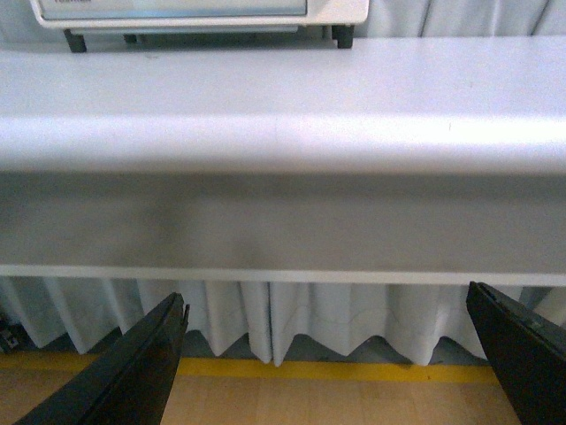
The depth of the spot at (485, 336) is 9.3 centimetres.
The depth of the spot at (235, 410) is 79.1 centimetres.
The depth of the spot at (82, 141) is 19.4 centimetres.
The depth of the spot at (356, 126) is 18.8 centimetres.
